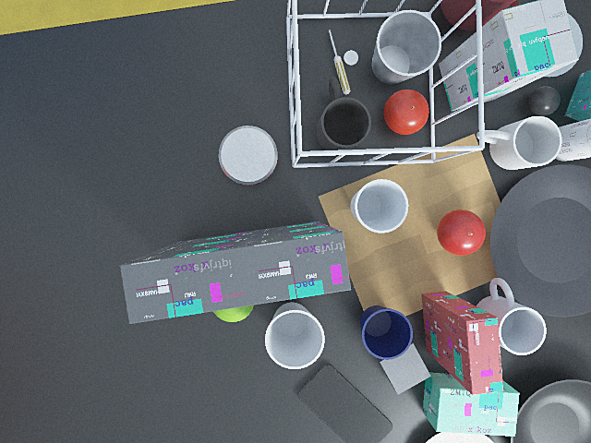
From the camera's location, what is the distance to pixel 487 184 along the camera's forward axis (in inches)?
30.67

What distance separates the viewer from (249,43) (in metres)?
0.759

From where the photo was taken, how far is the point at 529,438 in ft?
2.604

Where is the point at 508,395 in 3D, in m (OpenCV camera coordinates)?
(0.303, 0.247, 0.723)

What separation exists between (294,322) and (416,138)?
1.100ft

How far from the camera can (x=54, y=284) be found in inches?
29.89

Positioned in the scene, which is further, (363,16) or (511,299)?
(363,16)

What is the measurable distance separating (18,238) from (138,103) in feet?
0.878

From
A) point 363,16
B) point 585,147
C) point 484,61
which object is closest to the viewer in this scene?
point 484,61

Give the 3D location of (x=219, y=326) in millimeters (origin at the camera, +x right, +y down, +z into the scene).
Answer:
(-116, 159, 772)

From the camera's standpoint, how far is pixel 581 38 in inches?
30.56

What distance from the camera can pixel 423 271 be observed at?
2.557 ft

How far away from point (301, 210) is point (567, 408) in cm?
51.8

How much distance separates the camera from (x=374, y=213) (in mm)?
769

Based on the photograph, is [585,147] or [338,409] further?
[338,409]

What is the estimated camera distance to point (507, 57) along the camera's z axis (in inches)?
22.57

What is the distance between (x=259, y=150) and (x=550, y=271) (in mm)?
483
